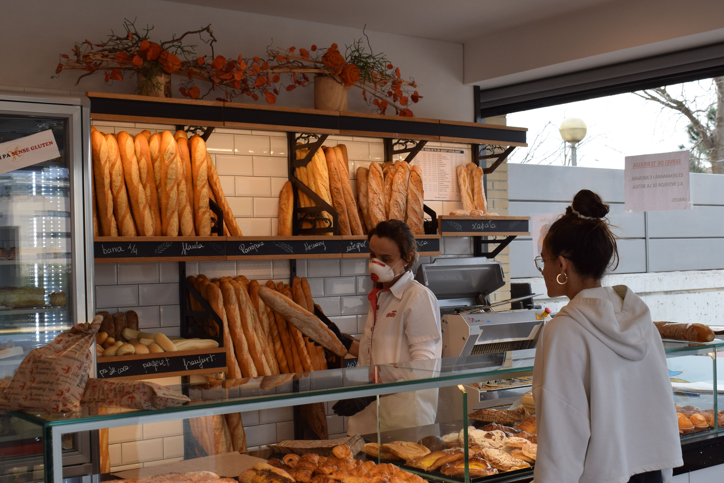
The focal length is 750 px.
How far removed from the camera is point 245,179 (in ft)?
13.6

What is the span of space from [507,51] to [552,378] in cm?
349

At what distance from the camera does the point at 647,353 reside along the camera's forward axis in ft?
5.60

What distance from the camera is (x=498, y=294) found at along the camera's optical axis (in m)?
5.05

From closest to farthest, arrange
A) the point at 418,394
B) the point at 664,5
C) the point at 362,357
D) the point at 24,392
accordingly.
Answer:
1. the point at 24,392
2. the point at 418,394
3. the point at 362,357
4. the point at 664,5

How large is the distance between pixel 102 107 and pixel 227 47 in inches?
38.8

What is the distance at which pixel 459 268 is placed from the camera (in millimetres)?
4584

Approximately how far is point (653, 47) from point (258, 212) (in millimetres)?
2353

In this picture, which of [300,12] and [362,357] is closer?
[362,357]

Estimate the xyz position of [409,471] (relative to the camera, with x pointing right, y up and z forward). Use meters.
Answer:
(0.12, -0.59, 1.92)

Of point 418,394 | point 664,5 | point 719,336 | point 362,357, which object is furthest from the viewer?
point 664,5

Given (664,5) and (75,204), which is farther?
(664,5)

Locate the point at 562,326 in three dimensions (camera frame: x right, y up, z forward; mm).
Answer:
(450, -190, 1665)

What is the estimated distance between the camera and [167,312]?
12.9ft

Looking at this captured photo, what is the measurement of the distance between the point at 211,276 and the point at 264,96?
1.01 metres

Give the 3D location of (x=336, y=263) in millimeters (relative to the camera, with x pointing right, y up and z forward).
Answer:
(-149, -127, 4427)

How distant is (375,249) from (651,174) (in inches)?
93.0

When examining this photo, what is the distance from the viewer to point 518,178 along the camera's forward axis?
18.1 ft

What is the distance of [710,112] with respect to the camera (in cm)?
458

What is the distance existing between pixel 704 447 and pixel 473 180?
9.14 feet

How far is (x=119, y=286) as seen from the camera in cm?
382

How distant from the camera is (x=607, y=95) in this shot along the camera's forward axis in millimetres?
4637

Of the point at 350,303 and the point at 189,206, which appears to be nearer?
the point at 189,206
